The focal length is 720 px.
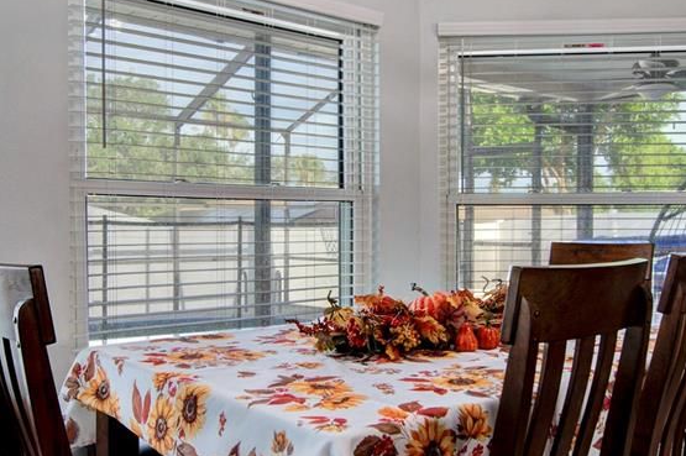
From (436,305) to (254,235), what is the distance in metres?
1.02

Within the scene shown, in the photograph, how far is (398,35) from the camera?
3319mm

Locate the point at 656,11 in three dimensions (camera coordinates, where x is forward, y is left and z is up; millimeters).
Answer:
(3370, -1432, 995)

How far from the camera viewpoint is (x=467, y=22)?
3.38 m

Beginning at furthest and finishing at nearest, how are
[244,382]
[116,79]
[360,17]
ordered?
[360,17], [116,79], [244,382]

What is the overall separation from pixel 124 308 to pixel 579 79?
2.31m

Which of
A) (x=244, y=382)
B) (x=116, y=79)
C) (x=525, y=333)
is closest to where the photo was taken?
(x=525, y=333)

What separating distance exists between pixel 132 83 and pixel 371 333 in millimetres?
1262

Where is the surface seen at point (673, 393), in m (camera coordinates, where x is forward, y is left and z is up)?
(1.63, -0.71, -0.36)

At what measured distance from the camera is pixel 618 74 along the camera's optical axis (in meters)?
3.41

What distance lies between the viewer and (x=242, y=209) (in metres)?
2.80

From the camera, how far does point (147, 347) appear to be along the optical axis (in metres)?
1.95

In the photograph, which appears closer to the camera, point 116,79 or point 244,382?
point 244,382

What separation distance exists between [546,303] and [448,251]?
7.30ft

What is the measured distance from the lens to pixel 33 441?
4.08 feet

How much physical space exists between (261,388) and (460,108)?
90.1 inches

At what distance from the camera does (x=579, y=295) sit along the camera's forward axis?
124cm

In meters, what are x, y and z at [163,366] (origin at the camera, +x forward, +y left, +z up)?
(1.70, 0.43, -0.33)

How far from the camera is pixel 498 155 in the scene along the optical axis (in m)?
3.45

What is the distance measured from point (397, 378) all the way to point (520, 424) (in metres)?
0.42

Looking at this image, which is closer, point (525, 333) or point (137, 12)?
point (525, 333)

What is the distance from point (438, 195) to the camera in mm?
3421

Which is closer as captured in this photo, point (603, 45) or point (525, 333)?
point (525, 333)
